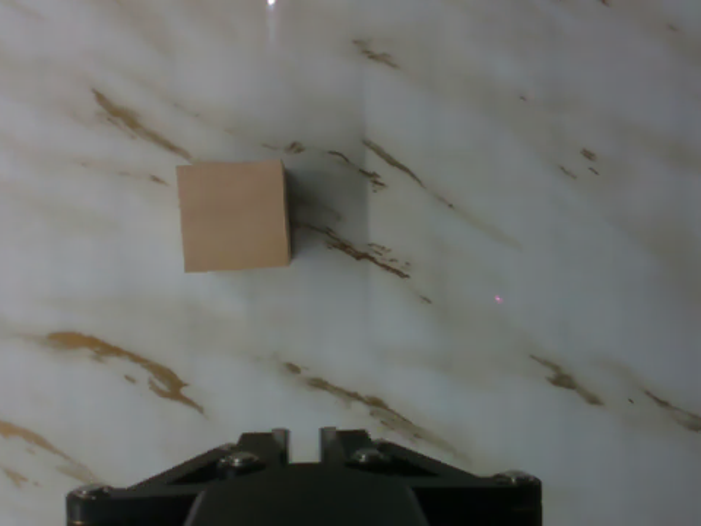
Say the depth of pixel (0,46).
39.3 cm
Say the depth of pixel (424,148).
41.2 cm
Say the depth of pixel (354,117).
40.9 cm
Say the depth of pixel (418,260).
41.7 cm
